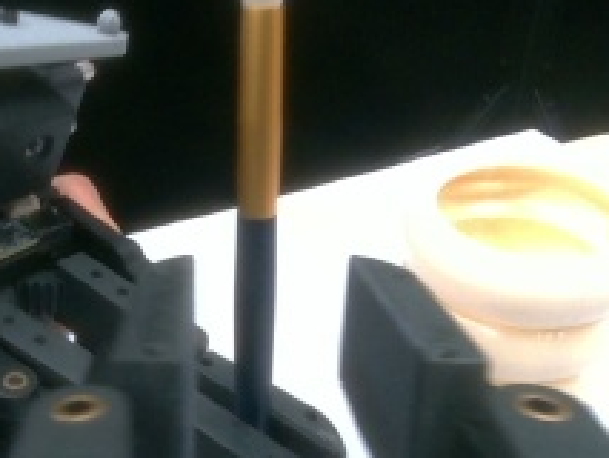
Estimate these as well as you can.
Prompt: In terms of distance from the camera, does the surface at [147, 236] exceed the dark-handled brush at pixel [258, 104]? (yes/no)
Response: Yes.

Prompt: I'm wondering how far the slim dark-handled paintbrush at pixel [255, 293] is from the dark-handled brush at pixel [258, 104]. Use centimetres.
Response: Approximately 3.6 cm.

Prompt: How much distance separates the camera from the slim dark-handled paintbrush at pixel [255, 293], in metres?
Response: Approximately 0.114 m.

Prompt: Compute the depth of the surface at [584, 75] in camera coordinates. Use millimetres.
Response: Approximately 1319 mm.

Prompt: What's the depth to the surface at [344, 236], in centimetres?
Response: Approximately 43.5 cm.

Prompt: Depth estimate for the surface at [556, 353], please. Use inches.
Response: Approximately 10.8 in.

